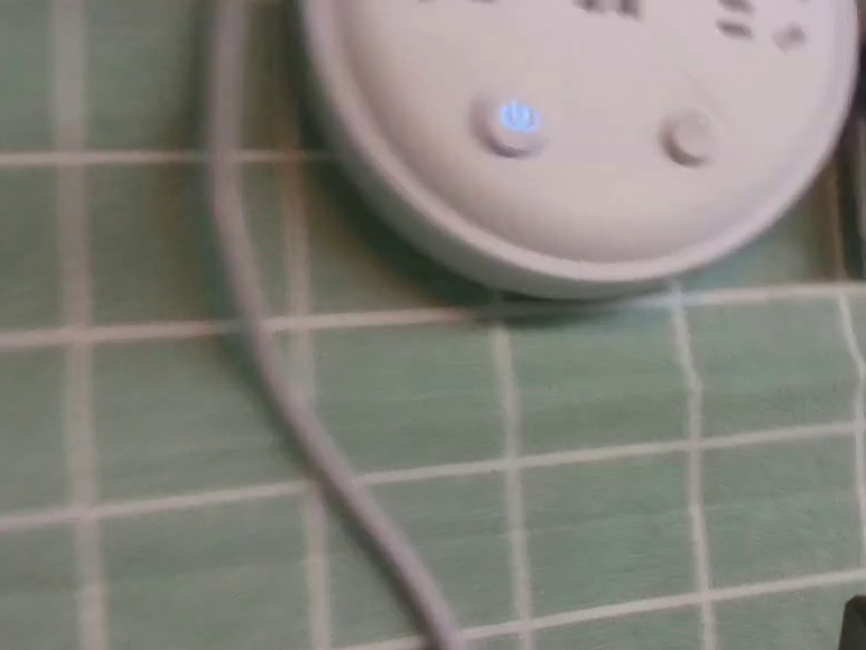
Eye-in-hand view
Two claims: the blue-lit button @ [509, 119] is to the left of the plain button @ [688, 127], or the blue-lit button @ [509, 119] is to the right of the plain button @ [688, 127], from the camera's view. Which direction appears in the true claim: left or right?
Left.
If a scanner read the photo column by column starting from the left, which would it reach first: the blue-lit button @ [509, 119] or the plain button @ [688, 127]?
The blue-lit button.
